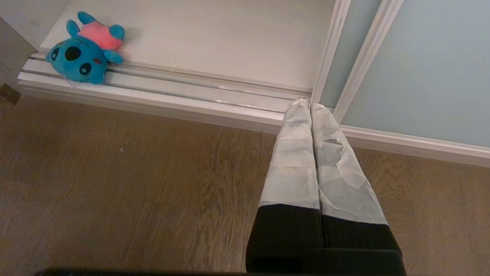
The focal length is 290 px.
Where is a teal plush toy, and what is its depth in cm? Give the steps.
Position in the image: (79, 56)
Opposite edges: (71, 79), (104, 26)
Apparent size = sqrt((104 - 71)**2 + (79 - 26)**2) = 62 px
Real size ~ 14.7 cm
Depth = focal length * real size / apparent size = 290 * 14.7 / 62 = 68.8 cm
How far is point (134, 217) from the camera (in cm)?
62.7
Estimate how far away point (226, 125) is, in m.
0.726
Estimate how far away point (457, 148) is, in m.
0.671
